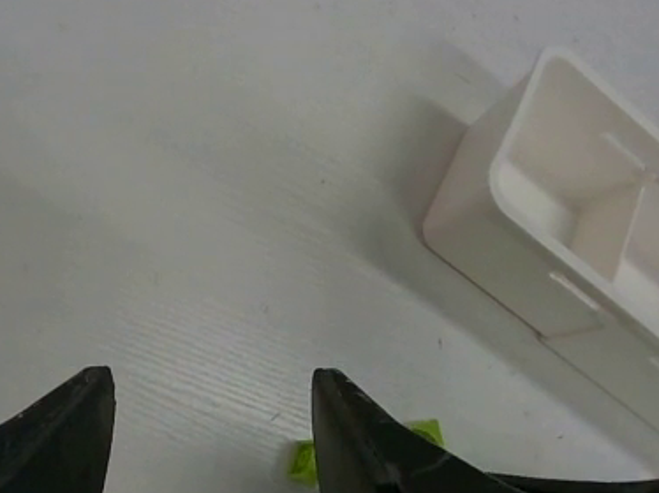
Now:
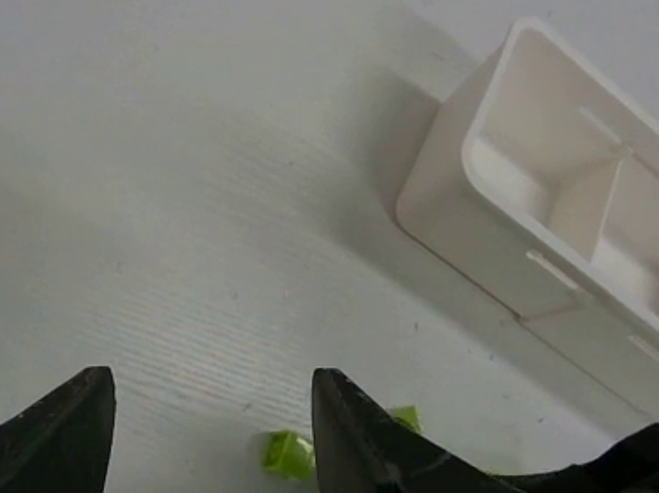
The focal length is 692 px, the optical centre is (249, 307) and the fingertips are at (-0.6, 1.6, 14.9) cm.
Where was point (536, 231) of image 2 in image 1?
[559, 252]
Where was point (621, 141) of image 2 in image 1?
[644, 167]
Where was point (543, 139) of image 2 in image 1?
[569, 164]
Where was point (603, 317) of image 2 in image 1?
[624, 338]
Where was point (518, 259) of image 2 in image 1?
[542, 279]
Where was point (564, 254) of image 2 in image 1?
[586, 275]
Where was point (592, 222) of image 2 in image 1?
[615, 245]
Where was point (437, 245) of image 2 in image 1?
[462, 264]
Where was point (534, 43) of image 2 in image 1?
[562, 71]
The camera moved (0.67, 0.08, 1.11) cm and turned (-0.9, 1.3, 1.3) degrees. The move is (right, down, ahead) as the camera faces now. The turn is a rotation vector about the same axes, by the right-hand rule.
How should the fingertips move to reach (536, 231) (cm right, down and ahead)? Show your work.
In image 1: (559, 252)
Lens distortion: small
Corrected for the turn = (559, 252) rotated by (0.9, -1.3, -1.3) degrees = (539, 235)
Shift in y = 235 − 231 = 4 px, too small to triangulate
Depth by eye ≈ 26.7 cm
Right of the camera = (x − centre x) × depth ÷ focal length = (536 − 249) × 26.7 ÷ 692 = 11.1 cm
Down from the camera = (y − centre y) × depth ÷ focal length = (231 − 307) × 26.7 ÷ 692 = -2.9 cm
Offset = (right, down, depth) − fingertips = (11.1, -2.9, 26.7) − (-0.6, 1.6, 14.9) = (11.7, -4.5, 11.8) cm
Between the fingers? no
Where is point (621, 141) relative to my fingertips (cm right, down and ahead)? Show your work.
In image 1: (644, 167)
Lens distortion: small
Corrected for the turn = (644, 167) rotated by (0.9, -1.3, -1.3) degrees = (621, 149)
Shift in y = 149 − 141 = 8 px, too small to triangulate
Depth by eye ≈ 32.1 cm
Right of the camera ≈ 17.5 cm
Down from the camera ≈ -7.8 cm
Offset = (right, down, depth) − fingertips = (17.5, -7.8, 32.1) − (-0.6, 1.6, 14.9) = (18.1, -9.4, 17.2) cm
Between the fingers? no
